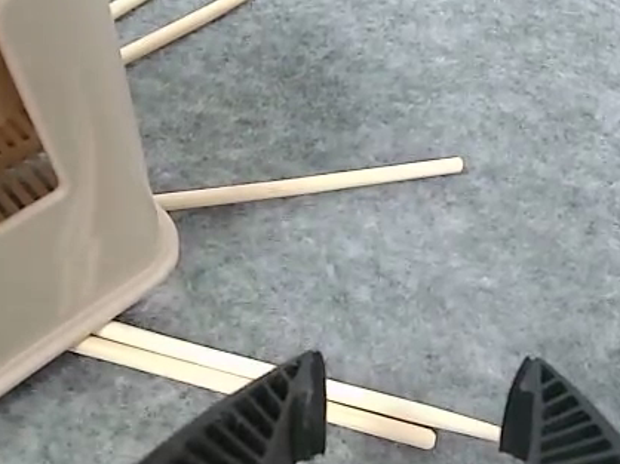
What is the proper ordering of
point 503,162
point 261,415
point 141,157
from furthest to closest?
point 503,162
point 141,157
point 261,415

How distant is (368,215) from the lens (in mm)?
223

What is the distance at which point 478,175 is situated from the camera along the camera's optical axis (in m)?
0.234

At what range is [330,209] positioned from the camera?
0.733 feet

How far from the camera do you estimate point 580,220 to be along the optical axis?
0.224 meters

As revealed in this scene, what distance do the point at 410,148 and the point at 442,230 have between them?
36mm

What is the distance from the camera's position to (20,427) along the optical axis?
181mm

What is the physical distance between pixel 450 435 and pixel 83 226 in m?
0.110

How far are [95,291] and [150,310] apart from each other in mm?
18

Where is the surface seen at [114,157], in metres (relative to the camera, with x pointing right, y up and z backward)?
(-0.045, 0.017, -0.160)

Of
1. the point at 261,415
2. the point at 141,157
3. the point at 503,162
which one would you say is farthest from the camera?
the point at 503,162

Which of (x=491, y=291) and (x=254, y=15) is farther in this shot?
(x=254, y=15)

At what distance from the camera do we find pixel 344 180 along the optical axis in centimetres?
22.9

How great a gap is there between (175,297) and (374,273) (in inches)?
2.39

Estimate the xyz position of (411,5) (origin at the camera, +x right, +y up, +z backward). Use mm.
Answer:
(43, 96, -287)

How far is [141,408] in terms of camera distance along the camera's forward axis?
0.184 meters

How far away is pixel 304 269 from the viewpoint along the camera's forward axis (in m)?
0.210

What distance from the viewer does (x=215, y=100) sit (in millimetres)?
252

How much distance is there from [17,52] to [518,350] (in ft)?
0.490

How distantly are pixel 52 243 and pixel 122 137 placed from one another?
0.031m

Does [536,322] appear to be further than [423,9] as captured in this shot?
No

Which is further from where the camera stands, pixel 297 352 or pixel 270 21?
pixel 270 21

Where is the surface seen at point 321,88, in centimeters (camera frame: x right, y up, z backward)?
(0.4, 5.4, -25.7)
